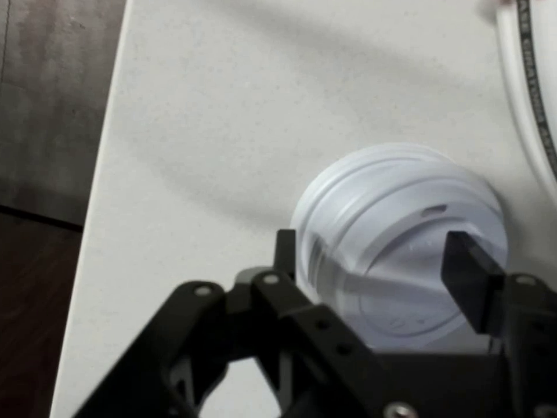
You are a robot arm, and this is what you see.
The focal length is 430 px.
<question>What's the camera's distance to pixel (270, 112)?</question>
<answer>16.8 cm</answer>
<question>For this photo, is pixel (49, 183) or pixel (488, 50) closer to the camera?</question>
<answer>pixel (488, 50)</answer>
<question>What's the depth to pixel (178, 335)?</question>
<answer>9.8 cm</answer>
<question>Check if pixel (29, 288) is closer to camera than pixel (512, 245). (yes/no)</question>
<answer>no</answer>
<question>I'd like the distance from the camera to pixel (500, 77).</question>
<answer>16.4 cm</answer>
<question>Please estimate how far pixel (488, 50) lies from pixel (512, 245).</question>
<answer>8.9 cm</answer>
